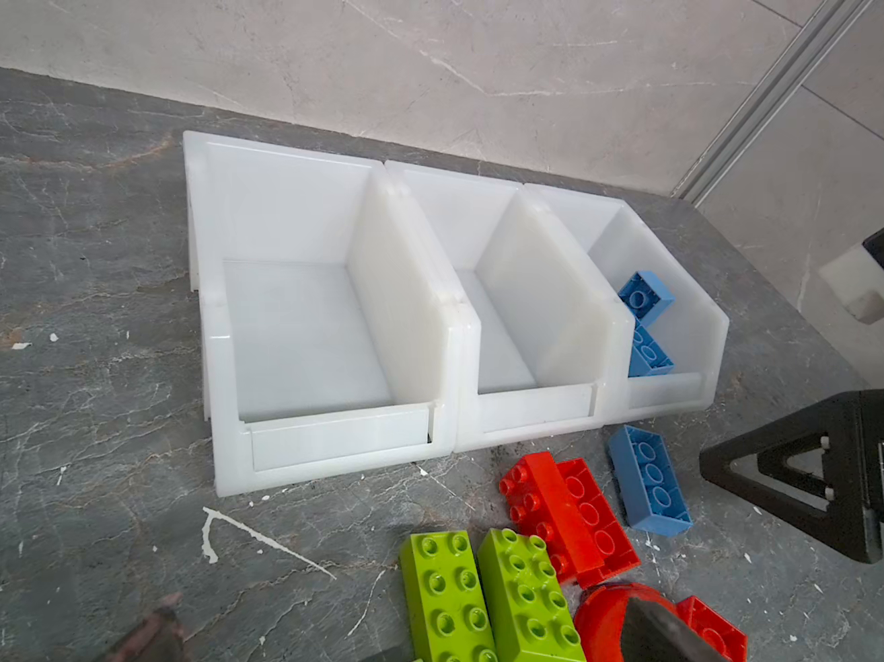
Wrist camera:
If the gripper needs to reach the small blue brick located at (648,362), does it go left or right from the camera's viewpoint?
right
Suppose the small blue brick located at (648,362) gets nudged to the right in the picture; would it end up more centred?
no
